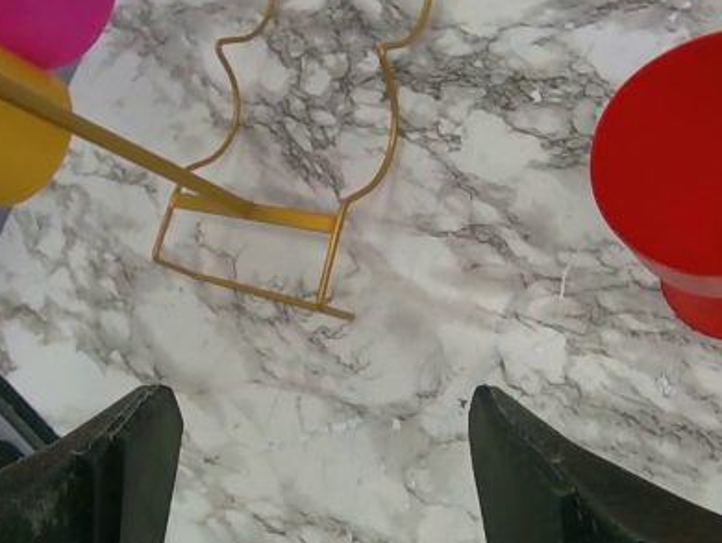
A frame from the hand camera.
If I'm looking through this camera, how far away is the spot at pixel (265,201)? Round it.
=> 0.55 metres
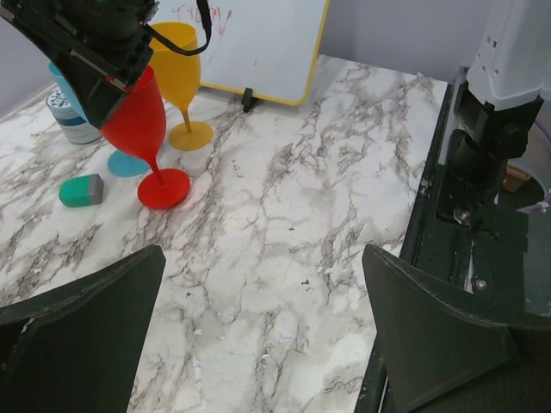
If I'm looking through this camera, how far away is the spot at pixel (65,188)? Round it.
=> 0.47 metres
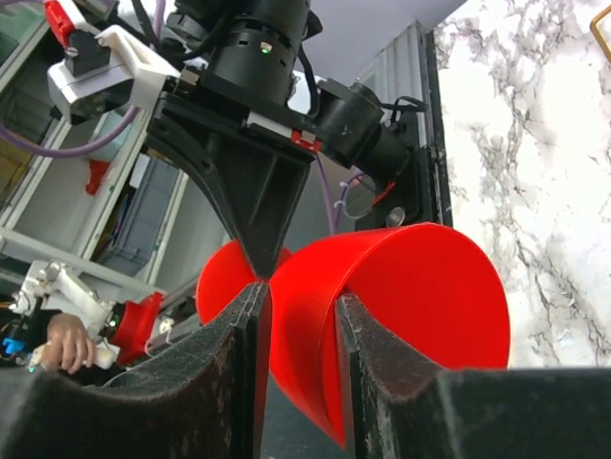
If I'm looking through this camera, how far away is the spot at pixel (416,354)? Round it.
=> 0.08 metres
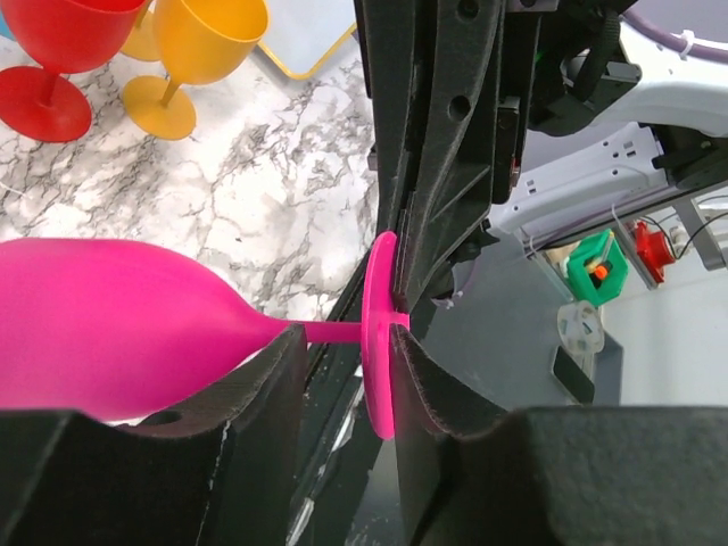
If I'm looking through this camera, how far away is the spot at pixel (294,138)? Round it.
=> 0.59 metres
